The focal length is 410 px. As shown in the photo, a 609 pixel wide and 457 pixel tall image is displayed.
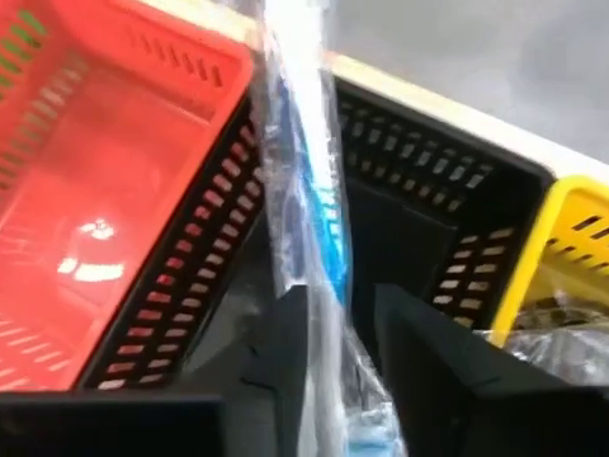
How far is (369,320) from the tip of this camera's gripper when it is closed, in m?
0.07

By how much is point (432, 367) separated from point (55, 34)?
0.21m

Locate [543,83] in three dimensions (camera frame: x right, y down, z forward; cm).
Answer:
(11.4, -7.0, 19.3)

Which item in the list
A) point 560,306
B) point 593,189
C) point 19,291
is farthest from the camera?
point 19,291

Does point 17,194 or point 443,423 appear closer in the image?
point 443,423

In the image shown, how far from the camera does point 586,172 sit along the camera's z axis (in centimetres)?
18.1

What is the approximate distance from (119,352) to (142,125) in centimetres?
11.4

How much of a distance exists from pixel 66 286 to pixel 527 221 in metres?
0.20

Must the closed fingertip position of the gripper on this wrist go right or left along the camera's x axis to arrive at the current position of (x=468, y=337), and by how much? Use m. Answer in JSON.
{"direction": "right", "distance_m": 0.017}

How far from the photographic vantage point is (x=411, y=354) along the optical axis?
78 mm

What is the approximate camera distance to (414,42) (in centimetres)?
20.3

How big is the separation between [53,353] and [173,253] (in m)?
0.08

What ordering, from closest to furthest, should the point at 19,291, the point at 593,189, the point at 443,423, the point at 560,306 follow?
the point at 443,423 → the point at 593,189 → the point at 560,306 → the point at 19,291

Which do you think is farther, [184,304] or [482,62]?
[482,62]

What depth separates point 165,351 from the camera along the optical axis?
0.17m

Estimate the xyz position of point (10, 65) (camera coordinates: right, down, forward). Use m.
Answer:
(-0.126, -0.070, 0.176)

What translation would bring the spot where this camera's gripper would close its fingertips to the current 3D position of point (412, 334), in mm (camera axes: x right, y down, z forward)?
(9, 2, -32)

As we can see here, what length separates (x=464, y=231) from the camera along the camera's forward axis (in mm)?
173

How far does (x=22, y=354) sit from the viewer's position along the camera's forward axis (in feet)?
0.54

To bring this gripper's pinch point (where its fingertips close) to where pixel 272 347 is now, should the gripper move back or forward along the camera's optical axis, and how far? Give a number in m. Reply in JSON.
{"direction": "back", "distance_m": 0.039}

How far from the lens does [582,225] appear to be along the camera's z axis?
141mm

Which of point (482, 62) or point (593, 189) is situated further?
point (482, 62)

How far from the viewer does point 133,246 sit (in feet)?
0.63

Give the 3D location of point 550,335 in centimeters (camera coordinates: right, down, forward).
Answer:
(9.3, 4.1, 15.3)

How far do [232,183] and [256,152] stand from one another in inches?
0.64

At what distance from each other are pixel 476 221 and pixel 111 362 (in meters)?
0.15

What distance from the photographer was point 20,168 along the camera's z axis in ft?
0.65
